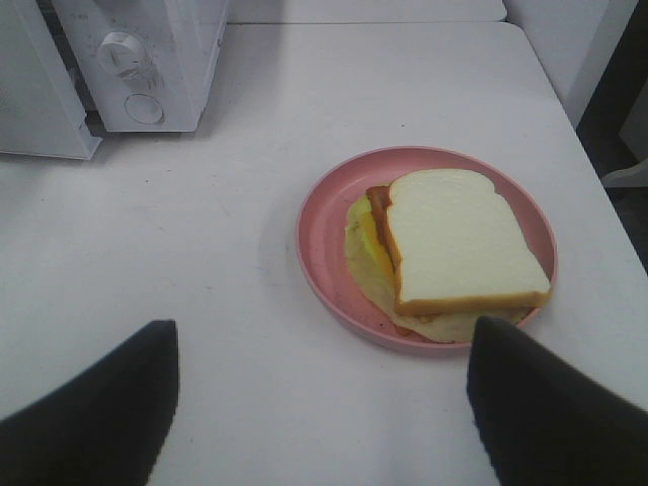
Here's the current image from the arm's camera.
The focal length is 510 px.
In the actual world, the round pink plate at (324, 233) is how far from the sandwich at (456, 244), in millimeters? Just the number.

117

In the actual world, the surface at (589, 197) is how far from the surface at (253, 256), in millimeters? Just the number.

320

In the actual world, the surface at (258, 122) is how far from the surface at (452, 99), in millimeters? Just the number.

222

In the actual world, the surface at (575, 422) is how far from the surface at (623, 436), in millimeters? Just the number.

7

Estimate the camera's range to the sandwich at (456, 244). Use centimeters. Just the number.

38

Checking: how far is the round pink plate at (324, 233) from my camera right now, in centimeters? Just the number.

44

